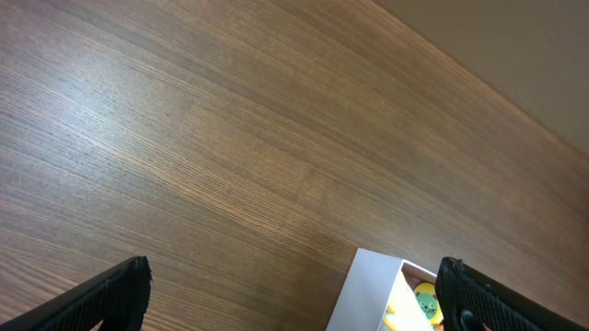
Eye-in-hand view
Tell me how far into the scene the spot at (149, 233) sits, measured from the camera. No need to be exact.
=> 32 centimeters or so.
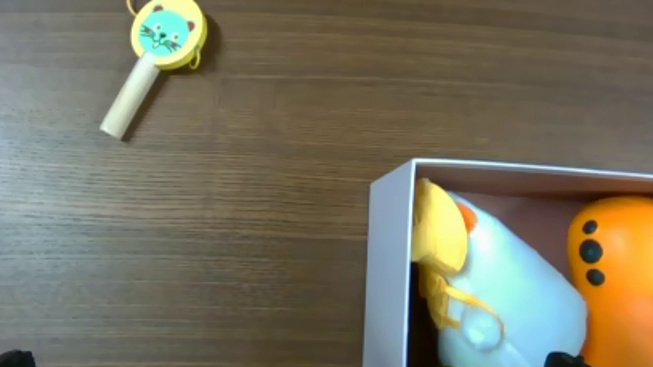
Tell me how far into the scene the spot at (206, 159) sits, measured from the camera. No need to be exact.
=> 34 centimeters or so.
